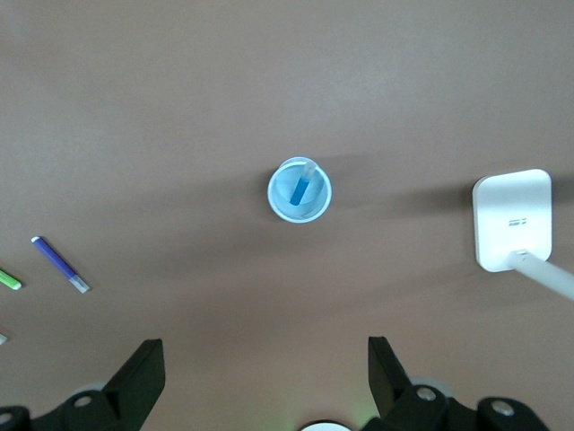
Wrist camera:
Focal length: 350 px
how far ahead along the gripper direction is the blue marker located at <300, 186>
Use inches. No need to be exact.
16 in

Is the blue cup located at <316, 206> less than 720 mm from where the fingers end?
yes

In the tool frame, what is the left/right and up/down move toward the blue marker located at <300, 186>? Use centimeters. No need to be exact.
3 cm right and 6 cm up

